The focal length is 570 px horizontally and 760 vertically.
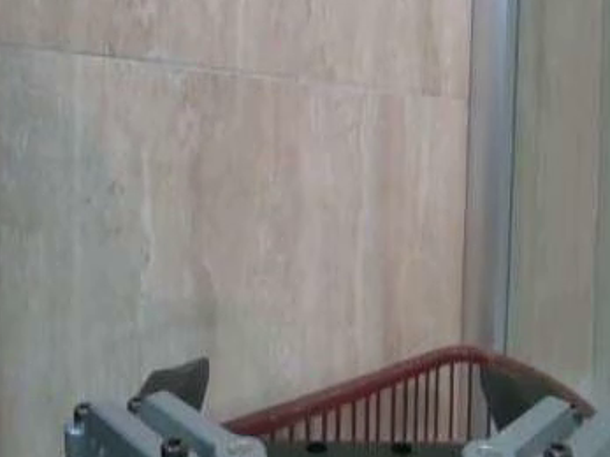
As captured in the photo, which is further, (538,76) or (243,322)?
(538,76)

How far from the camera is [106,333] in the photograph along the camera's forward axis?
15.00 inches

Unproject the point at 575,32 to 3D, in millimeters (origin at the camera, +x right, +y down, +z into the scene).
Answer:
(283, -154, 583)

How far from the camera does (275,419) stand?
466 mm

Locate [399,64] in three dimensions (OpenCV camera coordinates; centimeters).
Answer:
(9.4, -12.1, 55.3)

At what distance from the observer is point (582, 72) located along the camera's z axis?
0.579m

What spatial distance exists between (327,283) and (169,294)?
0.154 metres

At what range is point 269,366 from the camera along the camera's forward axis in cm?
47.4

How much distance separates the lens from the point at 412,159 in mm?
576

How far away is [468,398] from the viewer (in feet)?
1.968

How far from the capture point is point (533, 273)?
2.045 ft

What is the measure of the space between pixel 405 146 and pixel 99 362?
0.324 metres

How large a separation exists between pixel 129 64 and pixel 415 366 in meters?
0.354

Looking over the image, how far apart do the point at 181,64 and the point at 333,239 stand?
18.2 centimetres

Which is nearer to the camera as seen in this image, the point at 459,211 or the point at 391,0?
the point at 391,0

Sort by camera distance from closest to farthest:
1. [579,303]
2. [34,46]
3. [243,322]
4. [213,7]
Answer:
1. [34,46]
2. [213,7]
3. [243,322]
4. [579,303]

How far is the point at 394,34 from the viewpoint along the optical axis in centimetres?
54.4

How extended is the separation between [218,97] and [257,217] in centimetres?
7.8

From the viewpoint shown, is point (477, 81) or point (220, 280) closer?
point (220, 280)

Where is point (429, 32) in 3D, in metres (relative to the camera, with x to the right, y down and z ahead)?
(0.130, -0.152, 0.581)

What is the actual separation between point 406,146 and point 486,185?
0.385 feet

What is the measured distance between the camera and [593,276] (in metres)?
0.582

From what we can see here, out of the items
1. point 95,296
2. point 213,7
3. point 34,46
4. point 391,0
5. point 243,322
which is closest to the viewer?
point 34,46
